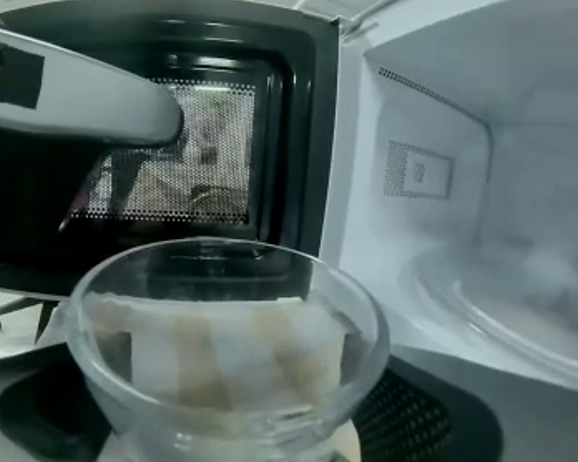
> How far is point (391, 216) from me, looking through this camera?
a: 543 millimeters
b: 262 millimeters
b
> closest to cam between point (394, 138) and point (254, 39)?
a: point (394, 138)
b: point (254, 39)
b
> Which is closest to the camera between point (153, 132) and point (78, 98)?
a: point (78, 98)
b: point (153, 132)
a
